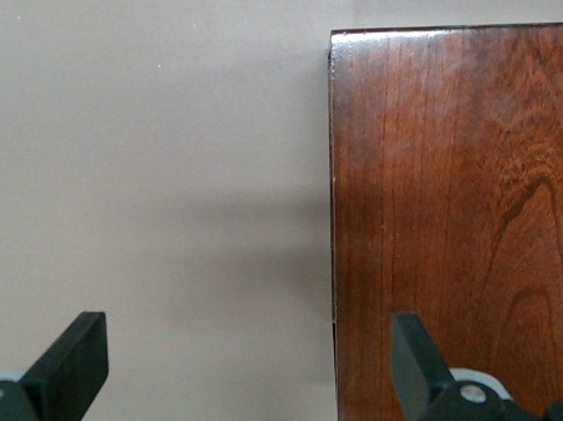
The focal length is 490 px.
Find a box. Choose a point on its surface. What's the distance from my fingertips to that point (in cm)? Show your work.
Where the fingertips would meet: pixel (248, 330), depth ~ 16.4 cm
Box: pixel (502, 216), depth ~ 36.6 cm
Ahead = object depth - fingertip depth = 36.6 - 16.4 = 20.2 cm
Right of the fingertips ~ 18.0 cm
Down from the fingertips ~ -1.0 cm
Straight-line distance = sqrt(ahead**2 + right**2 + down**2) = sqrt(20.2**2 + 18.0**2 + (-1.0)**2) = 27.1 cm
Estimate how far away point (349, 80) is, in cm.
36.0
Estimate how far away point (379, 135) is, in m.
0.364
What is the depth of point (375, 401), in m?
0.393
